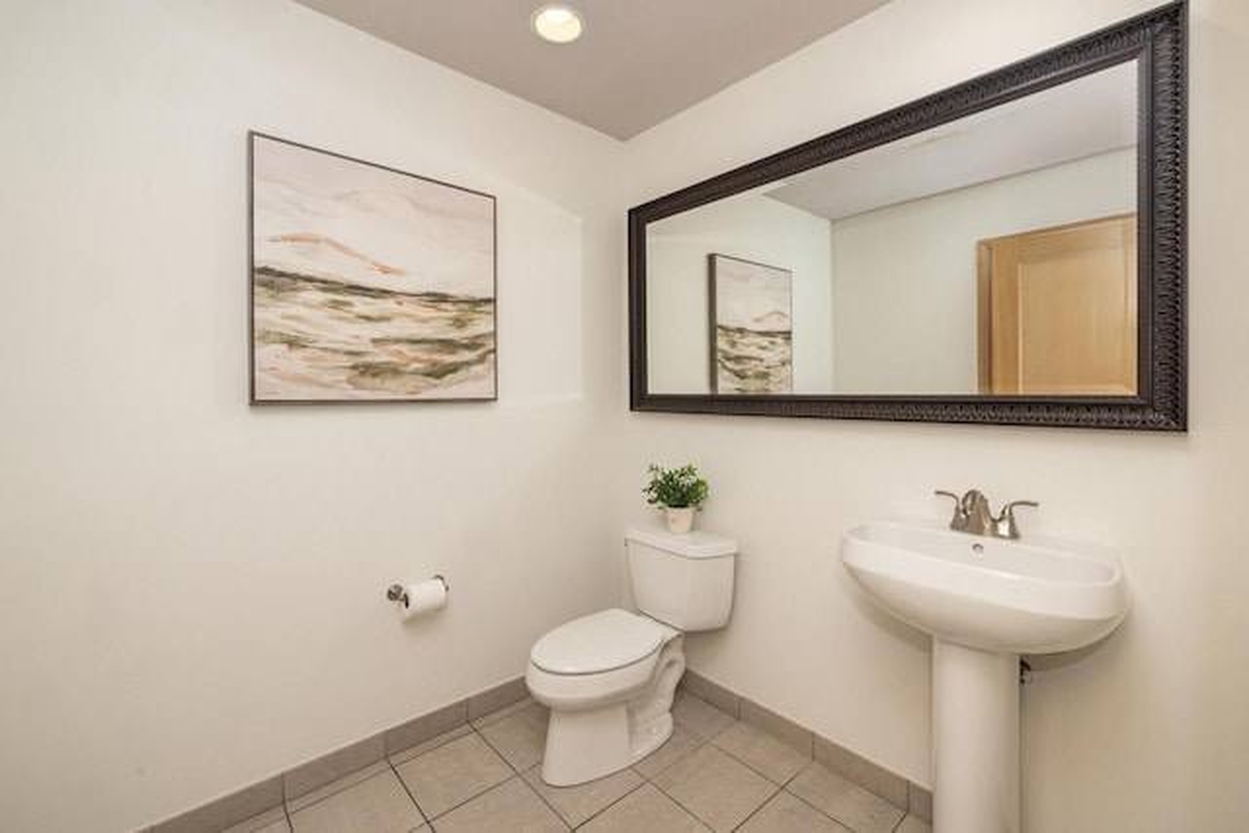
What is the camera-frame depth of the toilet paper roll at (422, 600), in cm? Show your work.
Edge pixels: (402, 605), (449, 589)
Physical span across the view: about 15.9 cm
Apparent span = sqrt((449 - 402)^2 + (605 - 589)^2) = 50 px
Focal length: about 550 px
Depth = focal length * physical span / apparent span = 550 * 15.9 / 50 = 174.9 cm
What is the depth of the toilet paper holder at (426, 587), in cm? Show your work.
Edge pixels: (388, 600), (449, 586)
Physical span across the view: about 20.5 cm
Apparent span = sqrt((449 - 388)^2 + (600 - 586)^2) = 63 px
Depth = focal length * physical span / apparent span = 550 * 20.5 / 63 = 179.0 cm
